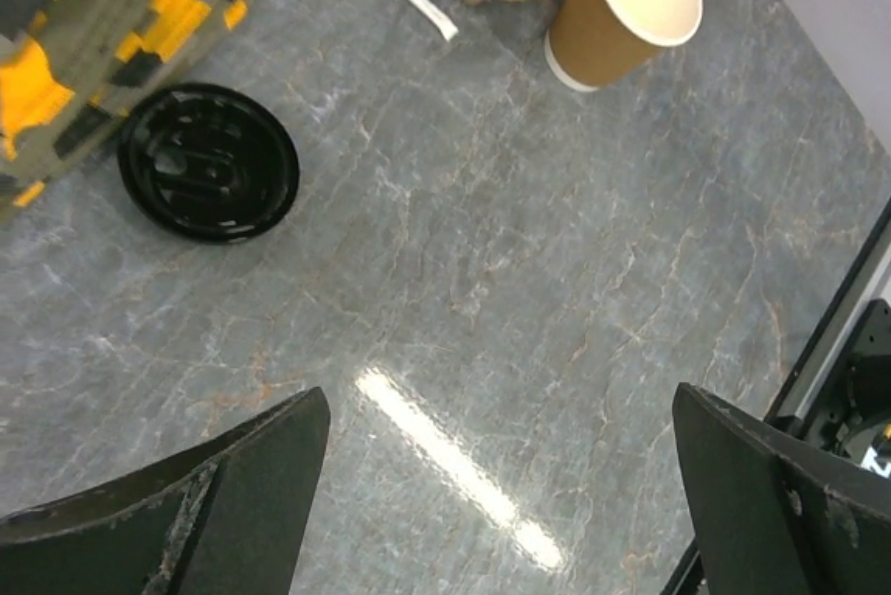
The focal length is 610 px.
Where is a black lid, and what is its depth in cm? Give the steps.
Pixel: (208, 165)
Endpoints: (208, 84), (208, 241)
Span in pixels = 241 − 84 = 157 px
Actual span ≈ 8.8 cm
Distance = focal length × actual span ÷ span in pixels = 610 × 8.8 ÷ 157 = 34.2 cm
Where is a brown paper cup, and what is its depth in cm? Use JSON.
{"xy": [632, 5], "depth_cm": 39.4}
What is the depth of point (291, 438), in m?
0.125
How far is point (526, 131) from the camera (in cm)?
44.9
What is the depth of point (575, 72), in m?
0.455
